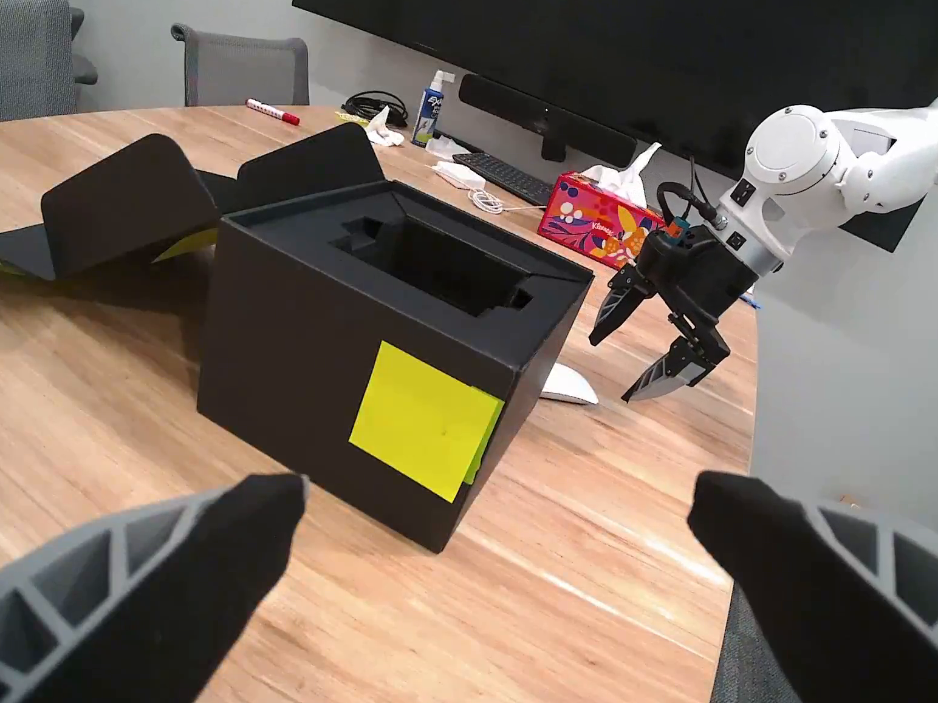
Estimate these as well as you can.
Suppose you list the objects from nearest to farthest relative to the camera. Is the yellow sticky note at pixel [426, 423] listed later than the mouse?
=> no
If the camera were focused on the mouse, would switching to the yellow sticky note mean focusing farther away?
=> no
In a photo editor, should I drag the yellow sticky note left or right to bring it horizontally closer to the mouse?
=> right
A tight bounding box around the yellow sticky note must grow to also include the mouse. Which side edge has to be pushed outward, the right or left one?
=> right
